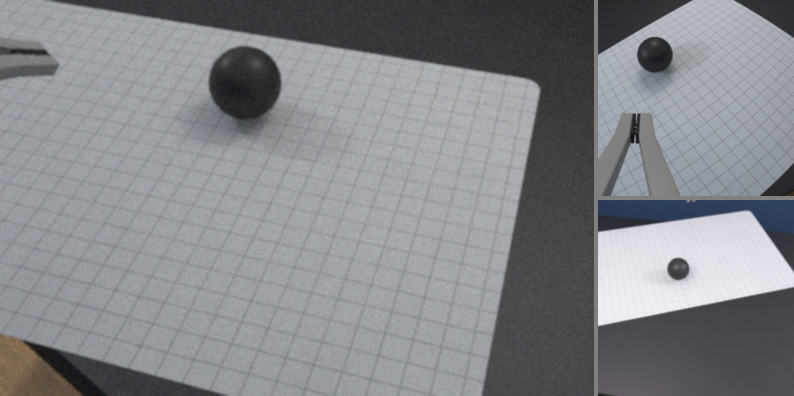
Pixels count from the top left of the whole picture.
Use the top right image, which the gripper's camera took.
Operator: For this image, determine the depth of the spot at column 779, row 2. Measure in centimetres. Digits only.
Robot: 39.4
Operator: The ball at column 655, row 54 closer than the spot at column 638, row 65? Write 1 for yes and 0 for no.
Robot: 1
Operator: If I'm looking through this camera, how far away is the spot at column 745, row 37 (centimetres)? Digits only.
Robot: 35.4
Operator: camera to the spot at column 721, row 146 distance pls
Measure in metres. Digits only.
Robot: 0.268
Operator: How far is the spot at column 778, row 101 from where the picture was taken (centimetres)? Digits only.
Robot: 29.0
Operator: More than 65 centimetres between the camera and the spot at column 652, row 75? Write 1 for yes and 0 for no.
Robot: 0
